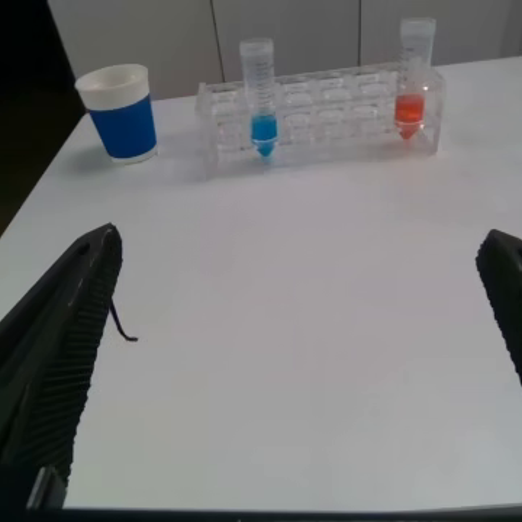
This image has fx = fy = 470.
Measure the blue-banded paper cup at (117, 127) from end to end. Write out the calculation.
Physical size ≈ 10.7 cm
Endpoints: (110, 67), (122, 162)
Size in pixels = √((122 − 110)² + (162 − 67)²) = 96 px
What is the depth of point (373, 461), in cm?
24.8
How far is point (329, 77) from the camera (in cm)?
48.9
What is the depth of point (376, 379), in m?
0.285
